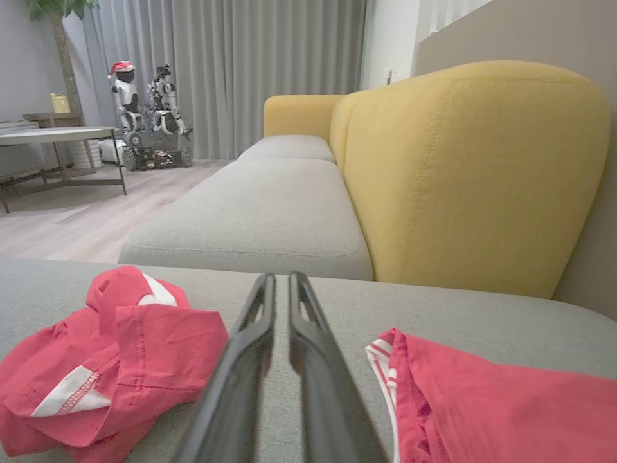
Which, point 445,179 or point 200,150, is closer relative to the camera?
point 445,179

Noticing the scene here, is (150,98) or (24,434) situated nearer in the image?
(24,434)

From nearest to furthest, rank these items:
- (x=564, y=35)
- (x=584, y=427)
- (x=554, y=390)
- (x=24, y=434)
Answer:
(x=24, y=434) < (x=584, y=427) < (x=554, y=390) < (x=564, y=35)

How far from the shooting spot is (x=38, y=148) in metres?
2.351

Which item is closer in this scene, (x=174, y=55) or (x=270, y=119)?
(x=270, y=119)

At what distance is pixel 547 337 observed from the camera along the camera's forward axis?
0.366 metres

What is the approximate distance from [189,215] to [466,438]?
69.4 centimetres

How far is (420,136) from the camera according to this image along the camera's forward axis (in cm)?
54.4

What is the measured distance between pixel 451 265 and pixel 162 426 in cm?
51.6

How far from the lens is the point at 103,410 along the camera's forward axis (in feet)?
0.633

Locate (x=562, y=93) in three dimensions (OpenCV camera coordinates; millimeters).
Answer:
(366, -199, 496)

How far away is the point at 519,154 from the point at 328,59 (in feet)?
11.207

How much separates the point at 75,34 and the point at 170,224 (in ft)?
12.236

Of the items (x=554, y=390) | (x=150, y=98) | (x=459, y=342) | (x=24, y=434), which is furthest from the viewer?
(x=150, y=98)

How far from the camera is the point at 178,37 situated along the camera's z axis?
3.380m

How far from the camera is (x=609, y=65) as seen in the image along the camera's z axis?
1.826 ft

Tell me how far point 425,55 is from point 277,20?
242.7 centimetres

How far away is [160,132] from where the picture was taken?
322.7cm

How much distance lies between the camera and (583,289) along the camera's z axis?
0.560 m

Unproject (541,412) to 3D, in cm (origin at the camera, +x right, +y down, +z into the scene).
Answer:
(15.9, 12.3, 21.6)

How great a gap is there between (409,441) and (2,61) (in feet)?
11.807

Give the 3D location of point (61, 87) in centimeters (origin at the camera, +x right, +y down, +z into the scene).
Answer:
(-240.2, -141.7, 292.8)

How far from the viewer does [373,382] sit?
278 millimetres
